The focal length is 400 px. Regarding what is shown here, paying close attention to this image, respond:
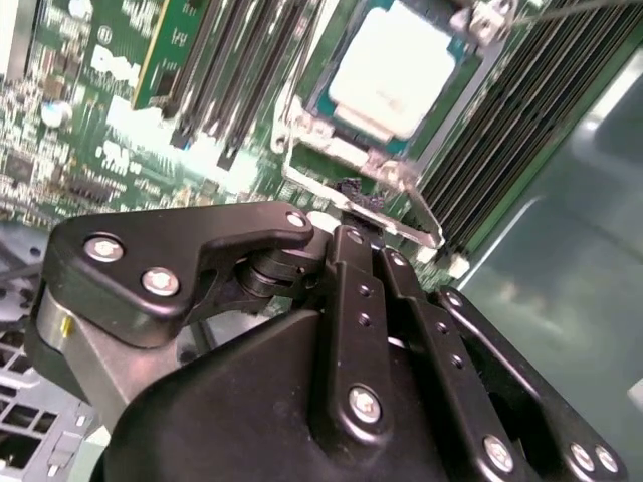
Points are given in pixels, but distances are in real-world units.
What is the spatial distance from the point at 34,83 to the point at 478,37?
186 mm

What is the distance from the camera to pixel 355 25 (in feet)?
0.519

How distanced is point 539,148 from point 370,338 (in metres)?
0.159

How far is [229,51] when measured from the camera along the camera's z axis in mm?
161

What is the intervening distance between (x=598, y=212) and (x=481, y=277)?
0.063 m

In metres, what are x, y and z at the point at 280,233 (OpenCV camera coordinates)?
(-0.010, -0.001, 0.104)

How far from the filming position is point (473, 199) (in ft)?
0.652

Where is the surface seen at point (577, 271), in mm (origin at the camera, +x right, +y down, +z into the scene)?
(103, 13, 157)

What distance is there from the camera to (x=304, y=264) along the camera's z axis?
0.112m

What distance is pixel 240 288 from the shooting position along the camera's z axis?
108mm

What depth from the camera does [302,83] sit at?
168 millimetres

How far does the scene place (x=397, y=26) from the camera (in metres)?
0.157

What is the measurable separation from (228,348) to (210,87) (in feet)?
0.427

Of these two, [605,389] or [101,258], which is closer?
[101,258]

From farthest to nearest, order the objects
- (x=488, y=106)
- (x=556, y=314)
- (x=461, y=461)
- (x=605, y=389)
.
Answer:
1. (x=488, y=106)
2. (x=556, y=314)
3. (x=605, y=389)
4. (x=461, y=461)

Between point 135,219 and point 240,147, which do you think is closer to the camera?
point 135,219

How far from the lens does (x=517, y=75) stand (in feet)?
0.570
